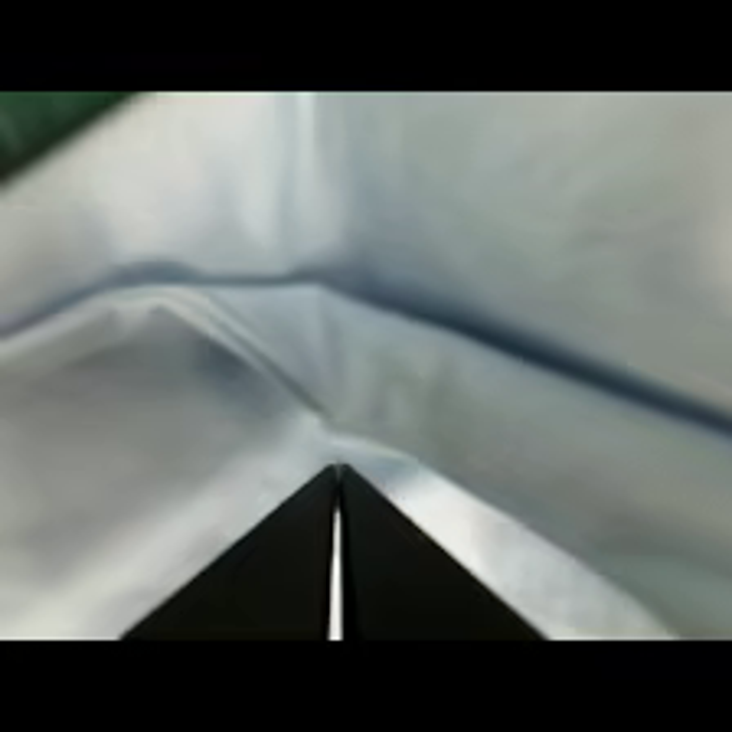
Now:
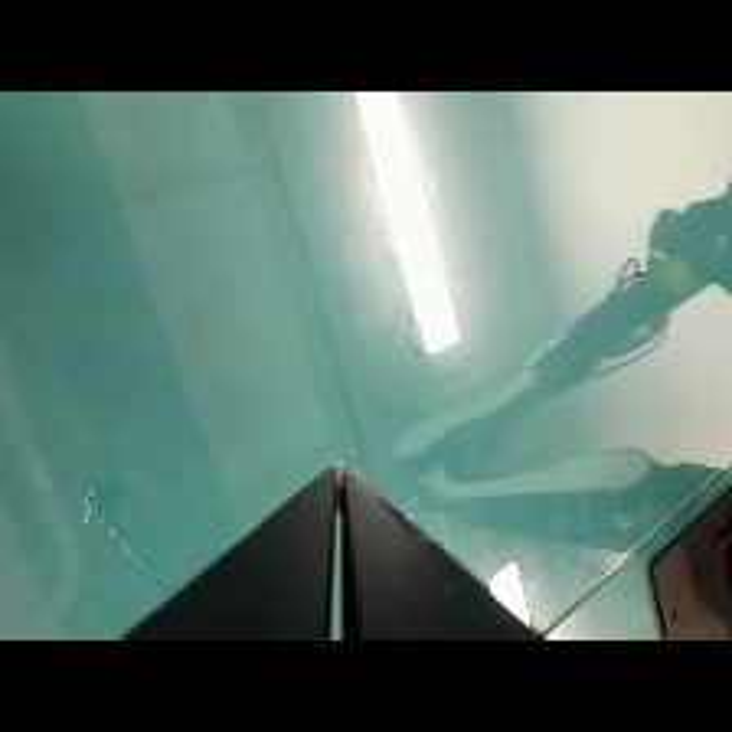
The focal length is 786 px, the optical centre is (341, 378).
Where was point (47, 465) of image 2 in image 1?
out of view
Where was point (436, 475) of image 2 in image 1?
out of view
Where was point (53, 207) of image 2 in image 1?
out of view
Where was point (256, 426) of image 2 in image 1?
out of view
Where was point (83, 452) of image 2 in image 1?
out of view
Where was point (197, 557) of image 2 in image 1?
out of view
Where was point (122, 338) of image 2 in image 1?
out of view
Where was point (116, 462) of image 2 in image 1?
out of view
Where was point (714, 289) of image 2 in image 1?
out of view
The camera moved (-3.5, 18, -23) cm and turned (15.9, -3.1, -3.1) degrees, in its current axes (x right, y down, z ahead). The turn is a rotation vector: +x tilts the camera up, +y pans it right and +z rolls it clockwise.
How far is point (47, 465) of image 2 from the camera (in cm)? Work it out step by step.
Same point in image 1: out of view, so can't triangulate
Depth by eye ~ 34.1 cm
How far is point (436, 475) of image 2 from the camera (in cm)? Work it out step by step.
Same point in image 1: out of view, so can't triangulate
Depth by eye ~ 47.5 cm
